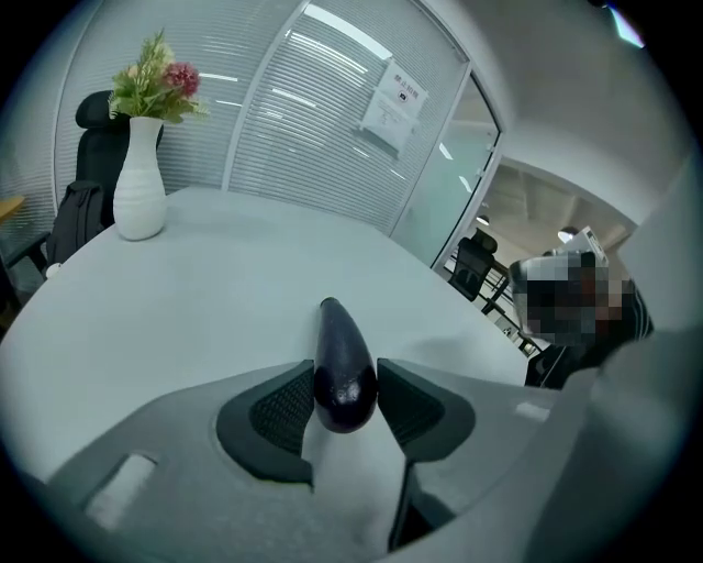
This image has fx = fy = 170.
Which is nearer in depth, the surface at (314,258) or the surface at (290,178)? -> The surface at (314,258)
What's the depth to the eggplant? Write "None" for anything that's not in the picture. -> 97 millimetres
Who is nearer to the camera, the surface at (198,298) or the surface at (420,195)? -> The surface at (198,298)
